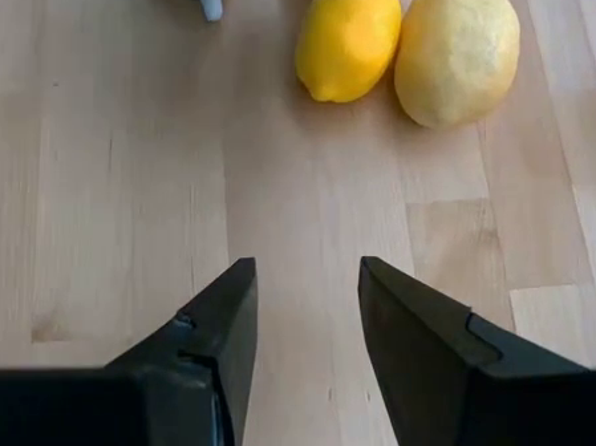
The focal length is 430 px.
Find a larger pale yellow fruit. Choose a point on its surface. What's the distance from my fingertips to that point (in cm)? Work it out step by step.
Where the fingertips would meet: at (303, 280), depth ~ 10.9 cm
Larger pale yellow fruit: at (458, 53), depth ~ 19.3 cm
Forward = object depth - fingertip depth = 19.3 - 10.9 = 8.4 cm
Right of the fingertips ~ 7.8 cm
Down from the fingertips ~ -8.8 cm
Total distance = sqrt(forward**2 + right**2 + down**2) = sqrt(8.4**2 + 7.8**2 + (-8.8)**2) = 14.5 cm
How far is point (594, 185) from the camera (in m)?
0.233
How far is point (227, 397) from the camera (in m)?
0.070
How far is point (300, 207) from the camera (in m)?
0.220
